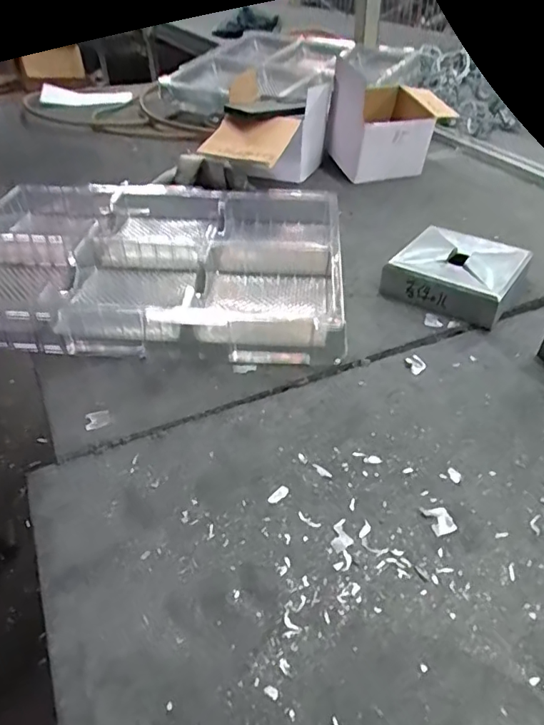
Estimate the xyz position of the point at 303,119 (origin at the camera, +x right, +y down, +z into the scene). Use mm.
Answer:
(48, -373, 804)

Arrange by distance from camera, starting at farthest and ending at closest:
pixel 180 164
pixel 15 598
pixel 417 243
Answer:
pixel 15 598
pixel 180 164
pixel 417 243

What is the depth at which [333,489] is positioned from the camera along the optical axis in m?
0.400

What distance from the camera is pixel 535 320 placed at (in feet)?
1.865

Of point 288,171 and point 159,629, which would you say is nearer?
point 159,629

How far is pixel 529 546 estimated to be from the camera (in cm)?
36.1

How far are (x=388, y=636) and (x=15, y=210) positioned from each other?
709 millimetres

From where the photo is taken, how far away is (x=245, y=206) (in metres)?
0.735

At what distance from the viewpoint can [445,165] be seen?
2.992ft

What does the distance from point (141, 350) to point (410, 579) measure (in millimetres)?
320

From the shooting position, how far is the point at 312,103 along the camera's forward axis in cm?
81.5

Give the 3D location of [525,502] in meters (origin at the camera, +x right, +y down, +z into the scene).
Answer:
(0.188, 0.104, 0.390)

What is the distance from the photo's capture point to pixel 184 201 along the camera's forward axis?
0.745 meters

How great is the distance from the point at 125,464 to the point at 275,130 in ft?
1.913

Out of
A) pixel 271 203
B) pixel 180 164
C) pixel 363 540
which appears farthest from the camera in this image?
pixel 180 164

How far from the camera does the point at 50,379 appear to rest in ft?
1.598

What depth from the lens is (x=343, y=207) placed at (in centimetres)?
77.6

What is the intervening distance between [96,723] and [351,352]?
0.354 meters

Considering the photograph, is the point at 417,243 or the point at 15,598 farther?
the point at 15,598

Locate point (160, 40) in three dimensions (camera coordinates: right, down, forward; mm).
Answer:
(-526, -1519, 2468)

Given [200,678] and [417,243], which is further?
[417,243]

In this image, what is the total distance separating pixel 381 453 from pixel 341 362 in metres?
0.107

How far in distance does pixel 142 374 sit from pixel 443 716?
35.3cm
